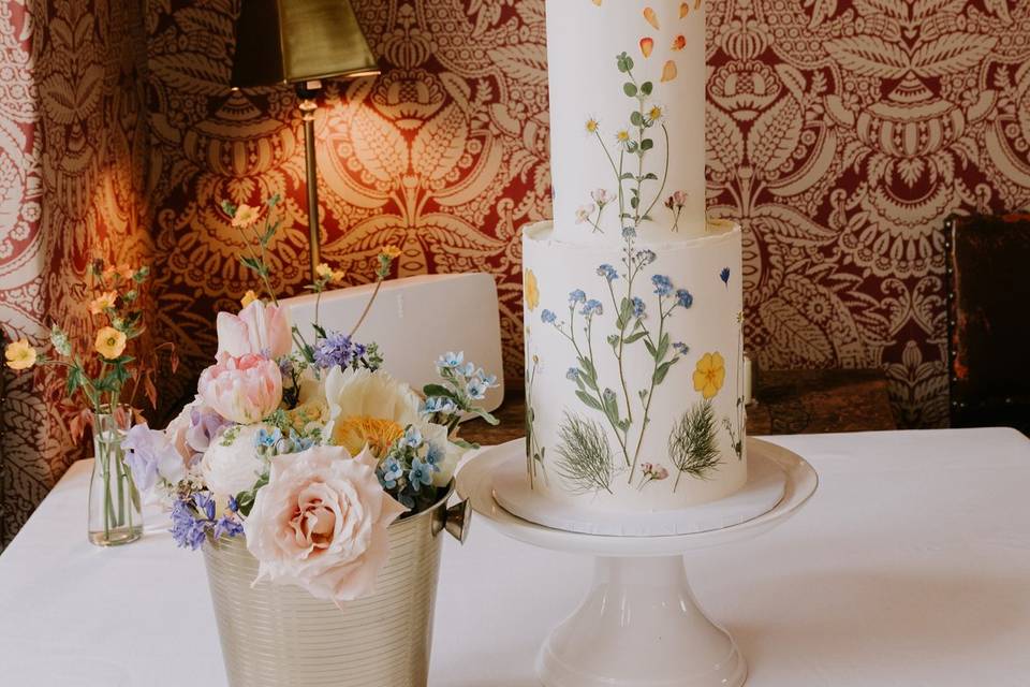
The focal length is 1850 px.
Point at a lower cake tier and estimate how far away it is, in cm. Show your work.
Location: (634, 369)
Edges: (630, 234), (638, 509)
Span in pixels = √((638 - 630)² + (509 - 234)²) = 275 px
Real span ≈ 22.1 cm
Distance = focal length × real span / span in pixels = 1850 × 22.1 / 275 = 148.7 cm
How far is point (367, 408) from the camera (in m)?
1.427
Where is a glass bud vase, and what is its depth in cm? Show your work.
Location: (113, 484)
Edges: (109, 412), (115, 545)
Span in pixels = √((115 - 109)² + (545 - 412)²) = 133 px
Real span ≈ 13.5 cm
Distance = focal length × real span / span in pixels = 1850 × 13.5 / 133 = 187.8 cm
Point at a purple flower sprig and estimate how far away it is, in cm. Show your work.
Location: (203, 521)
Edges: (172, 522), (239, 520)
Span in pixels = √((239 - 172)² + (522 - 520)²) = 67 px
Real span ≈ 5.0 cm
Distance = focal length × real span / span in pixels = 1850 × 5.0 / 67 = 138.1 cm
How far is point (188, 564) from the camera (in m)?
1.832
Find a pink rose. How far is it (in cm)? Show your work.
Location: (323, 522)
Edges: (317, 447), (329, 599)
Span in pixels = √((329 - 317)² + (599 - 447)²) = 152 px
Real span ≈ 10.9 cm
Distance = focal length × real span / span in pixels = 1850 × 10.9 / 152 = 132.7 cm
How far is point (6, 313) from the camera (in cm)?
226.8
